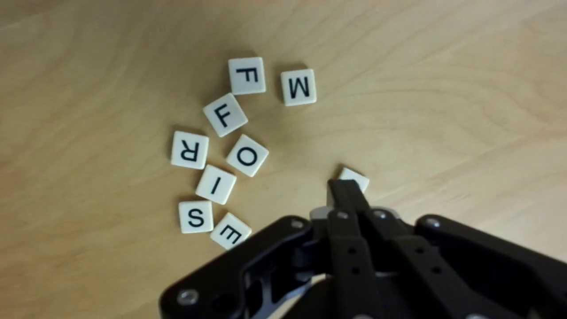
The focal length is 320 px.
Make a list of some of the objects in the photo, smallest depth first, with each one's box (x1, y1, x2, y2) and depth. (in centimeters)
white letter tile: [228, 57, 266, 95], 17.7 cm
white letter tile: [203, 93, 248, 137], 17.9 cm
white letter tile: [171, 131, 209, 170], 18.0 cm
white letter tile: [281, 69, 317, 106], 18.3 cm
white letter tile: [196, 165, 237, 205], 18.8 cm
white letter tile: [227, 134, 269, 177], 18.8 cm
white letter tile: [179, 201, 214, 233], 19.1 cm
white letter tile: [210, 213, 252, 250], 19.6 cm

